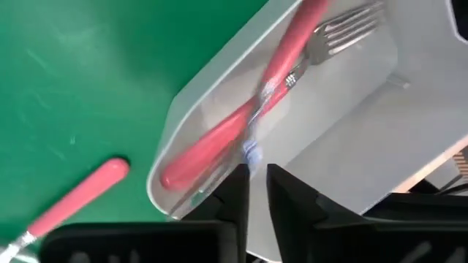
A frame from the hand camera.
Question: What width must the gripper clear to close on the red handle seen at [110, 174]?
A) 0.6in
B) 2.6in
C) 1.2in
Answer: A) 0.6in

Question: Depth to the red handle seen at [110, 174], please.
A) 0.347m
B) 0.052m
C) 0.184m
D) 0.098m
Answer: C) 0.184m

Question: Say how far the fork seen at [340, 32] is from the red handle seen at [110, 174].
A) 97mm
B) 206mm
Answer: B) 206mm

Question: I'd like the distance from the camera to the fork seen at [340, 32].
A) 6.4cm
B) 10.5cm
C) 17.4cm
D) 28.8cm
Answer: C) 17.4cm

